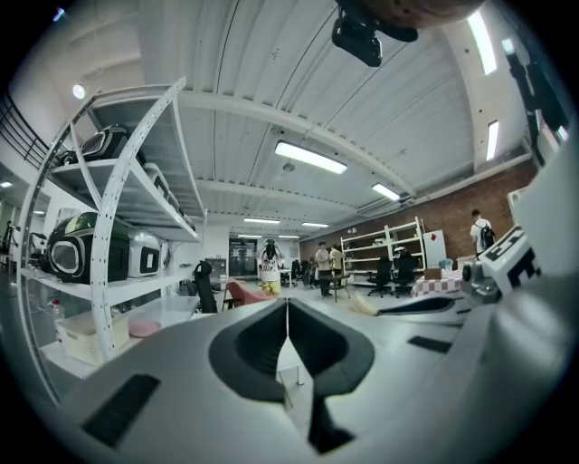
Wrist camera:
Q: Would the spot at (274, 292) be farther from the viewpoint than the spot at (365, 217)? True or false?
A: false
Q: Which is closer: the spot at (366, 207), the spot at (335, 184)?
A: Should be the spot at (335, 184).
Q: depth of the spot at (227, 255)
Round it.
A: Around 504 centimetres.
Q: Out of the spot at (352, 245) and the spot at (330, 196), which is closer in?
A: Pretty sure it's the spot at (330, 196).
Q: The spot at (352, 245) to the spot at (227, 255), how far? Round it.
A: Around 496 centimetres, point to point.
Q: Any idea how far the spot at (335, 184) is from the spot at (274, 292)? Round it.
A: Around 282 centimetres, point to point.
